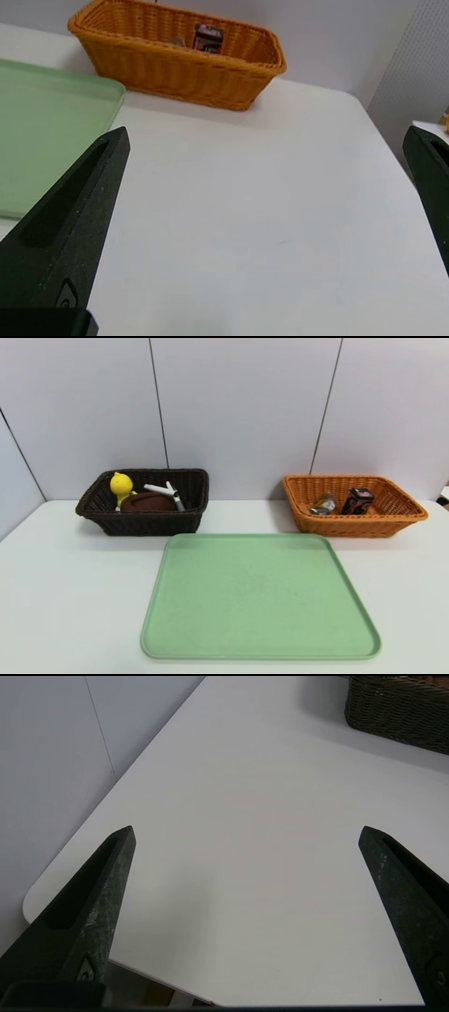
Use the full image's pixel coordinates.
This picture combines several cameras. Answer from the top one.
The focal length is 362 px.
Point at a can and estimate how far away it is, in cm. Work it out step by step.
Pixel: (208, 38)
Opposite edges: (194, 35), (222, 43)
Size in pixels = sqrt((222 - 194)^2 + (43 - 35)^2) = 29 px
Physical size ≈ 4.2 cm
Distance from the camera = focal length * physical size / size in pixels = 362 * 4.2 / 29 = 52.4 cm
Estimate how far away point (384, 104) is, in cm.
150.3
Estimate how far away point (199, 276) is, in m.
0.291
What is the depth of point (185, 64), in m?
0.477
